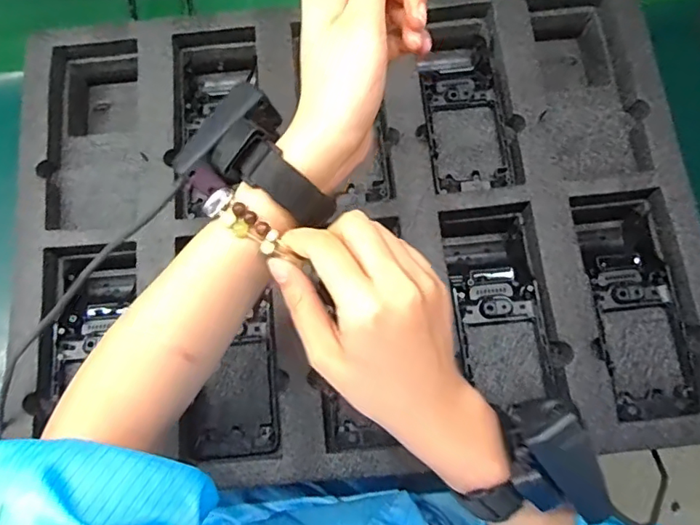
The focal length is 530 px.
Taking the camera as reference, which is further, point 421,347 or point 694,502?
point 694,502

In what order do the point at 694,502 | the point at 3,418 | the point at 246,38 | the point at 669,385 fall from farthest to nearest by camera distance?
the point at 694,502 → the point at 246,38 → the point at 669,385 → the point at 3,418

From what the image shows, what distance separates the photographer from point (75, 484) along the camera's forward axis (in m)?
0.261

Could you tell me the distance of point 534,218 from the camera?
1.523 feet

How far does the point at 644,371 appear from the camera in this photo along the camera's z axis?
0.455 m

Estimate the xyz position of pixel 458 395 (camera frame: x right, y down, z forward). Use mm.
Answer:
(62, 76, 307)

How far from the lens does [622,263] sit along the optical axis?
482 mm

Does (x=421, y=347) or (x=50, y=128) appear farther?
(x=50, y=128)

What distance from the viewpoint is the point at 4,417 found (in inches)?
16.21

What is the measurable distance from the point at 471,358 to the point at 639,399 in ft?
0.453

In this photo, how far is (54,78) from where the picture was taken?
0.498m

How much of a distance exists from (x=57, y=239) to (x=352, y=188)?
0.878 ft

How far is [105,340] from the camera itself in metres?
0.310

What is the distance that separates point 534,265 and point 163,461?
13.02 inches

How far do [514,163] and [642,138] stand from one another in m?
0.116

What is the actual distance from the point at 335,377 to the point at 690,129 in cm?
53.6

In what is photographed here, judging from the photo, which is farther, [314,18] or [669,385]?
[669,385]

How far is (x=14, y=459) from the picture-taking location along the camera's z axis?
26.3cm

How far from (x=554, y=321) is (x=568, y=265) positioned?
0.050 m

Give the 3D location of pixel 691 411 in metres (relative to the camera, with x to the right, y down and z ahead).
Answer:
(0.274, 0.120, 0.439)

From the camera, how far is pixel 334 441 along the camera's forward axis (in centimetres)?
43.1

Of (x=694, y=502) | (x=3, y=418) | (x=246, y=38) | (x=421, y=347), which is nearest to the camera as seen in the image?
(x=421, y=347)

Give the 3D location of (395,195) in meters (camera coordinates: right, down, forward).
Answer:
(0.040, -0.060, 0.471)
